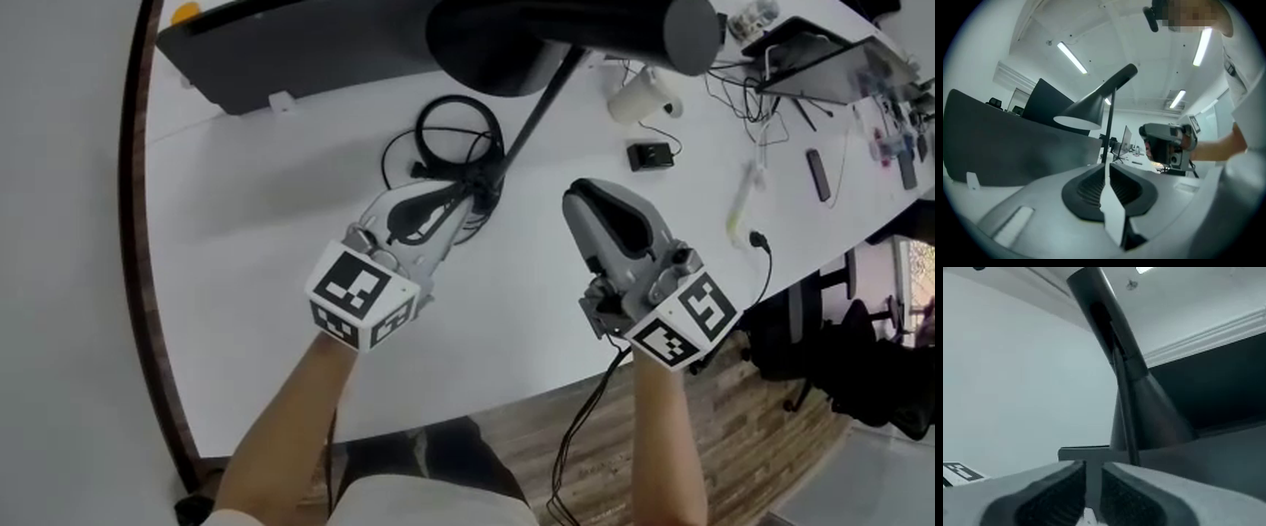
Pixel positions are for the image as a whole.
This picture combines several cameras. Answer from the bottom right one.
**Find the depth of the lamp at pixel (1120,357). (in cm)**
about 19.4 centimeters

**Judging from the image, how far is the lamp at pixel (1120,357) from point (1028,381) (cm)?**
about 156.4 centimeters

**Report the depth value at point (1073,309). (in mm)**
about 2878 millimeters

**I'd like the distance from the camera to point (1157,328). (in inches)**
about 127.9 inches

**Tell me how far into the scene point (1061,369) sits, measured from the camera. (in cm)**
about 197.7 centimeters

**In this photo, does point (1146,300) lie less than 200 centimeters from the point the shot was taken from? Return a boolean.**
false

